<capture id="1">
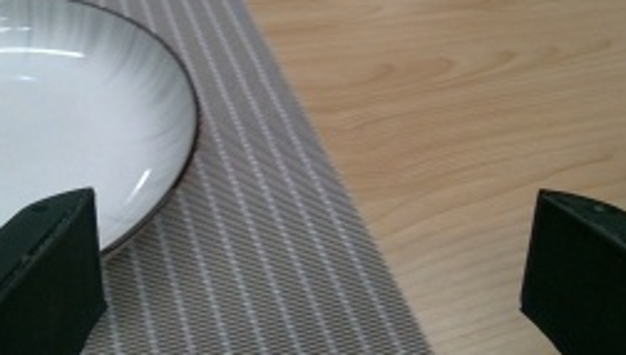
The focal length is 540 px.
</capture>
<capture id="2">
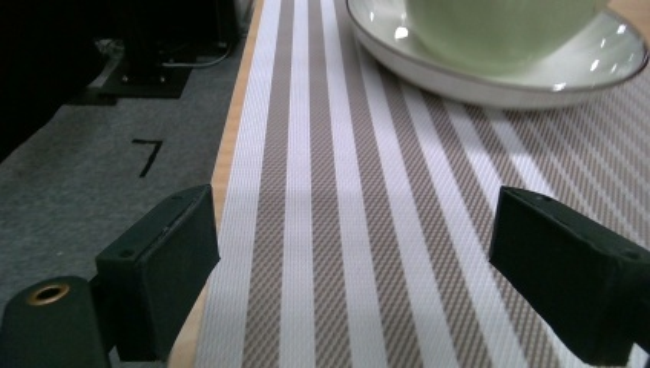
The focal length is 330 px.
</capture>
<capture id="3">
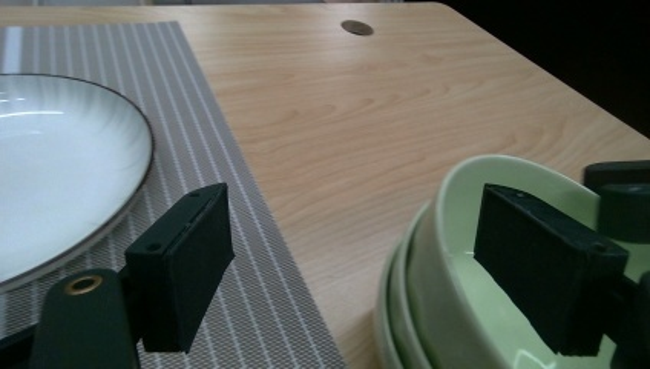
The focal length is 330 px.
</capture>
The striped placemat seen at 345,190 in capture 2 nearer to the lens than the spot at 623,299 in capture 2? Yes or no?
no
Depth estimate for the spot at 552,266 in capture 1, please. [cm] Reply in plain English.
9.2 cm from the camera.
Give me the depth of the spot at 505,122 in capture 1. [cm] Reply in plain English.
The camera is 31.6 cm from the spot at 505,122 in capture 1.
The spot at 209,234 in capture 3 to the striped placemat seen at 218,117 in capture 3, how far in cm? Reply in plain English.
Around 23.7 cm.
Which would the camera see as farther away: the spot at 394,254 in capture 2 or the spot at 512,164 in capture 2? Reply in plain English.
The spot at 512,164 in capture 2 is the more distant one.
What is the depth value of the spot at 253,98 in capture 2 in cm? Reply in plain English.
Maybe 19.0 cm.
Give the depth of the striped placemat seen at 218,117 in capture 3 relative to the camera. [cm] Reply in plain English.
Somewhere near 30.1 cm.
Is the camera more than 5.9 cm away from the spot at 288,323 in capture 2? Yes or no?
yes
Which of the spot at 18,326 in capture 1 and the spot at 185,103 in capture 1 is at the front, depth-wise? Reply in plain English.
Closer: the spot at 18,326 in capture 1
